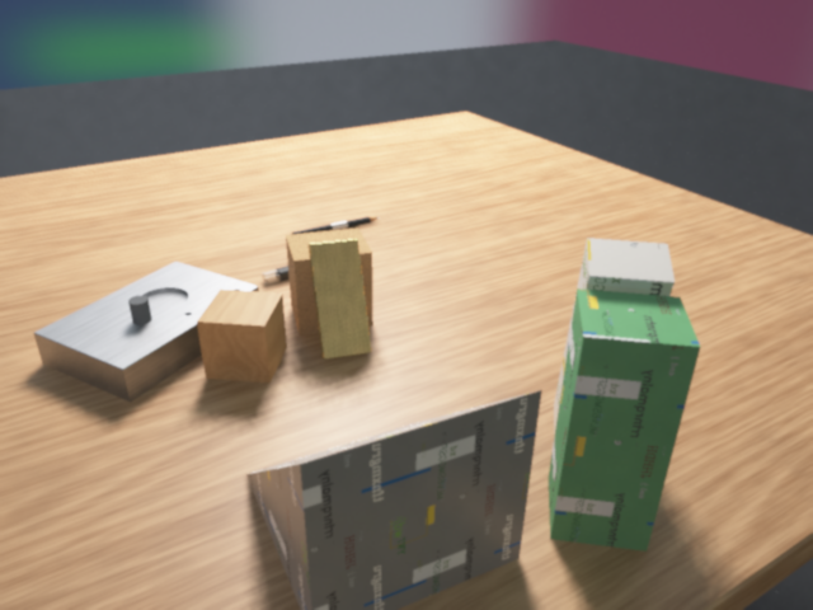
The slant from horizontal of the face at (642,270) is 15 degrees.
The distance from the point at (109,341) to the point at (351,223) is 35.2 cm.
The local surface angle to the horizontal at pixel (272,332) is 90 degrees.
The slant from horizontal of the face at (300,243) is 0 degrees.
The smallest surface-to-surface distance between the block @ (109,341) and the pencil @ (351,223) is 15.4 cm.
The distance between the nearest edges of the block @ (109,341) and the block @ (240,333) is 0.6 cm.
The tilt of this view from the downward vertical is 61 degrees.
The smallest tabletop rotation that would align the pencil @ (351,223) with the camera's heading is 58 degrees.
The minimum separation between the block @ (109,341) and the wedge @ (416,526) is 12.9 cm.
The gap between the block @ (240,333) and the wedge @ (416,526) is 9.4 cm.
